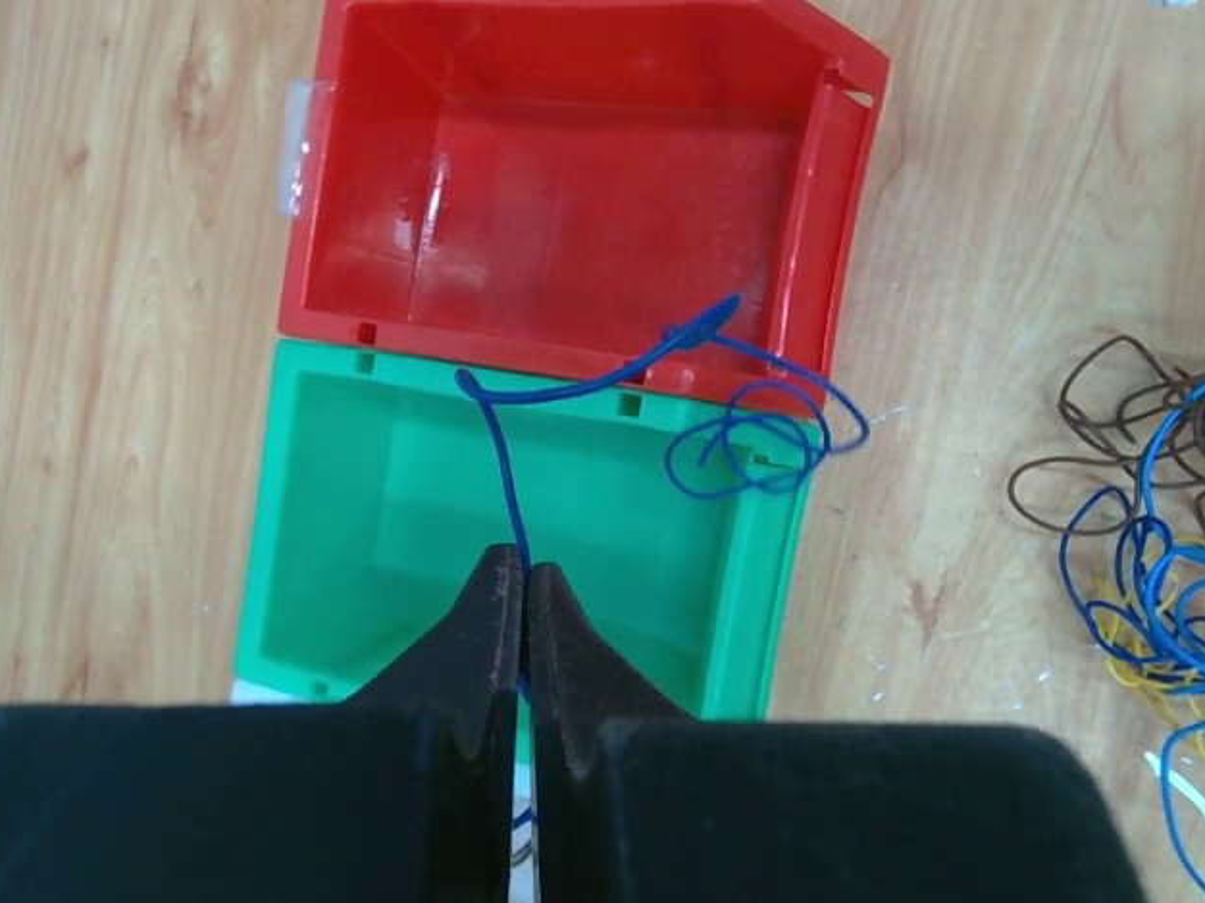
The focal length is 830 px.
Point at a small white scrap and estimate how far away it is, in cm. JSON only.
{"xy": [1177, 778], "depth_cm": 27.8}
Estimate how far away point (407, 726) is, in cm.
3.5
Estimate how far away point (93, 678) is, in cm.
41.1
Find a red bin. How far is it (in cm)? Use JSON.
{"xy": [586, 162], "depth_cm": 32.6}
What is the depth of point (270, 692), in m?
0.293
